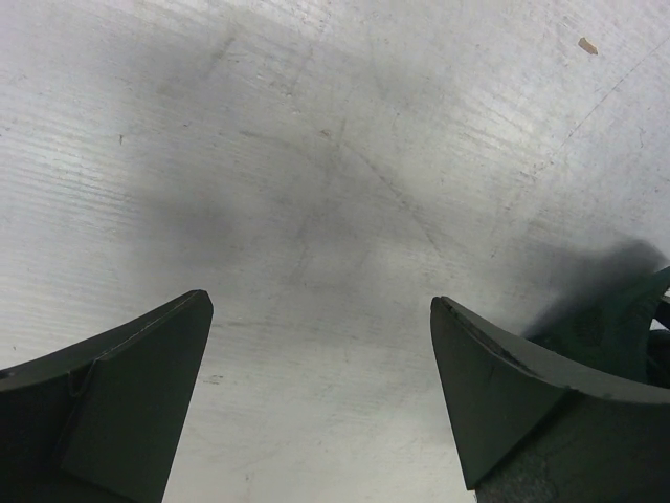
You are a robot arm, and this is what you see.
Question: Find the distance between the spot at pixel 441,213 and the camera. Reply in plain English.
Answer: The spot at pixel 441,213 sits about 19.8 cm away.

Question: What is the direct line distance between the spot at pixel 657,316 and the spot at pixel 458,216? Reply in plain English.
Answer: The distance is about 12.1 cm.

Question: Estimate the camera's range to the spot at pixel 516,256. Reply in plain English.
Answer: I'd say 22.3 cm.

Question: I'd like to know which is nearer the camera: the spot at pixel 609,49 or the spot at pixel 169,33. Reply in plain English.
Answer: That's the spot at pixel 169,33.

